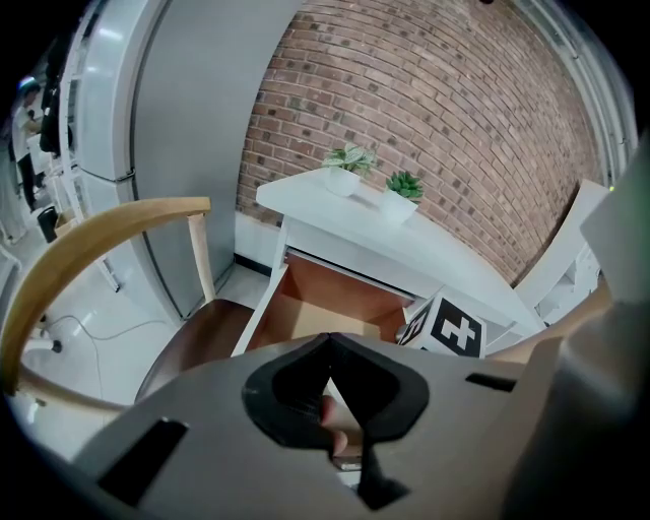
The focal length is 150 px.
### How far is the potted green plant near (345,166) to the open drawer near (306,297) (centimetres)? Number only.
28.1

